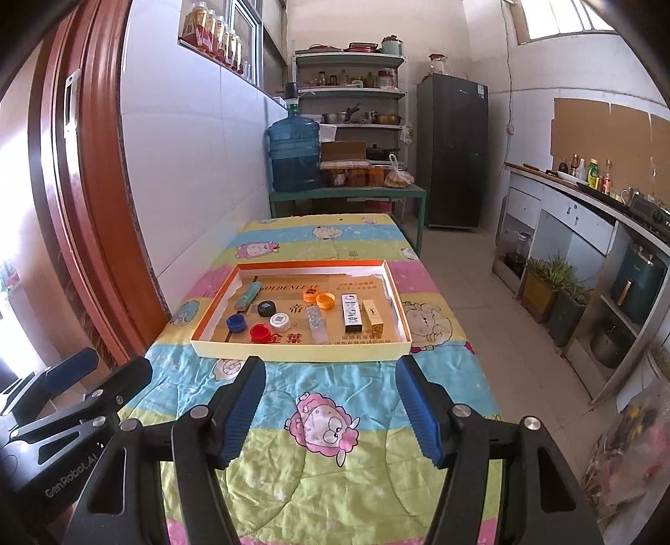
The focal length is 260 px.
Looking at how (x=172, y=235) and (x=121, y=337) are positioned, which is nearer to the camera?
(x=121, y=337)

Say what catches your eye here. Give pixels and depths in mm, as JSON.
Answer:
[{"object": "boxes", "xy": [351, 313], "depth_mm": 390}, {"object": "bench", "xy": [335, 390], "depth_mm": 289}, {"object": "tray", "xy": [300, 351], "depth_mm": 314}]

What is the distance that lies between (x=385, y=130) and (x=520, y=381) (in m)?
2.324

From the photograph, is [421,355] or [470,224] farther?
[470,224]

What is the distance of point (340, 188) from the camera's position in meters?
1.258

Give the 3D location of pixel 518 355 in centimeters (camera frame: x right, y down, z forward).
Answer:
(85.1, 28.6, 92.9)

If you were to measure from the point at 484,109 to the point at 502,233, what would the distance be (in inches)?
49.70

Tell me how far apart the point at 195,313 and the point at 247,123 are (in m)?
0.808

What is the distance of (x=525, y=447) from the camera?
0.051 meters

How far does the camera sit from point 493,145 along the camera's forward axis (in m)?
1.793

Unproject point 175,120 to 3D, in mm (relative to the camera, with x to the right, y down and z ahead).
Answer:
(-327, -358, 370)

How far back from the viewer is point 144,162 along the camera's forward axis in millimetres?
311

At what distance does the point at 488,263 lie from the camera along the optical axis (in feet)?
5.492

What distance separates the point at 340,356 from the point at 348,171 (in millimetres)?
1167

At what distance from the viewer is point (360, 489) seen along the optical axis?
7.36 inches

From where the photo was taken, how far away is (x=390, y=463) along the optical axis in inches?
8.21

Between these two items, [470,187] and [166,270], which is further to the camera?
[470,187]

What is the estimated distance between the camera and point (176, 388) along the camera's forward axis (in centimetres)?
28.1
